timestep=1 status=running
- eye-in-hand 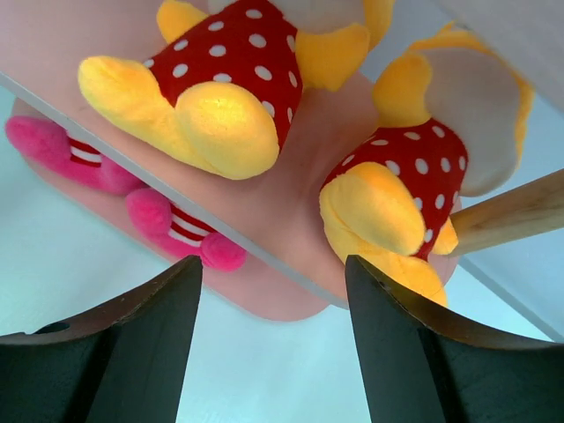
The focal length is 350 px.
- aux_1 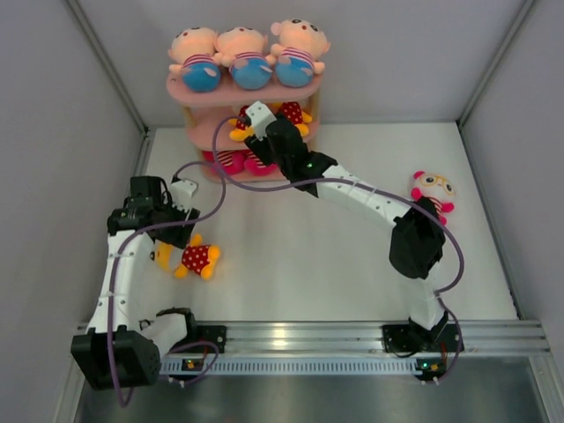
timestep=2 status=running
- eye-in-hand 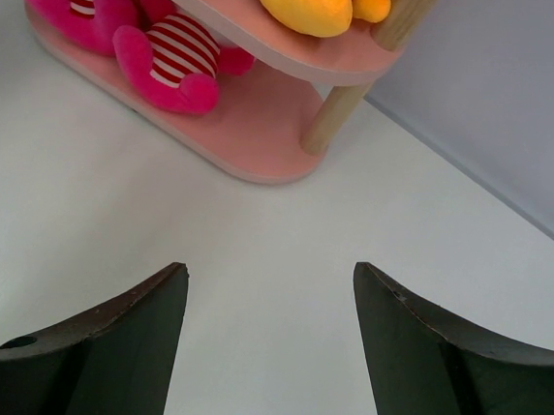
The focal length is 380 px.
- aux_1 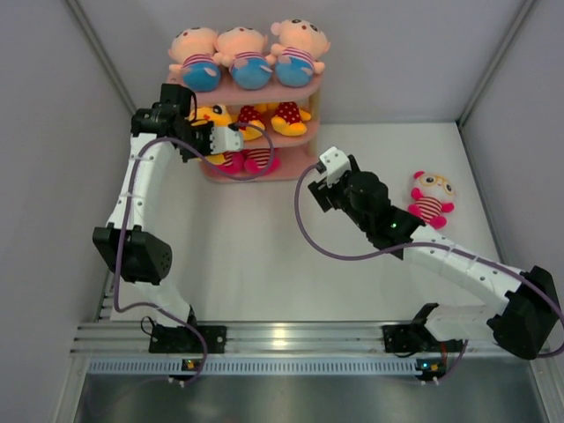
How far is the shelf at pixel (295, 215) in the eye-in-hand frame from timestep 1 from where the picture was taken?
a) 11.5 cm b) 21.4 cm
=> b) 21.4 cm
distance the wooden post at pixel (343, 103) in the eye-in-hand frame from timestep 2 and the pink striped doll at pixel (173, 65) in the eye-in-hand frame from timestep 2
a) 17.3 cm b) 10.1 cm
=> a) 17.3 cm
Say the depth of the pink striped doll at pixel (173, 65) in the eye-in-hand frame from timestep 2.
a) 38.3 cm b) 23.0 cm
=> a) 38.3 cm
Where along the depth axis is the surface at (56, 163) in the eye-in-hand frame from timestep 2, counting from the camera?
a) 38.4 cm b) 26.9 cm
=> a) 38.4 cm
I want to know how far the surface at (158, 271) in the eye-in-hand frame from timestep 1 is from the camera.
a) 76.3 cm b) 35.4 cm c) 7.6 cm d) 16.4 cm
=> b) 35.4 cm
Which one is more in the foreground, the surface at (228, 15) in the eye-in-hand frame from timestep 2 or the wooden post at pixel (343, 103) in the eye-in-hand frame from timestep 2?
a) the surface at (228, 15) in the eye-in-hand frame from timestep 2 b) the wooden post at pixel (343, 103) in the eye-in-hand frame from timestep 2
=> a) the surface at (228, 15) in the eye-in-hand frame from timestep 2
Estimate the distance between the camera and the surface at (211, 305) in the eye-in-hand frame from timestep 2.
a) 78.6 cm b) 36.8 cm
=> b) 36.8 cm
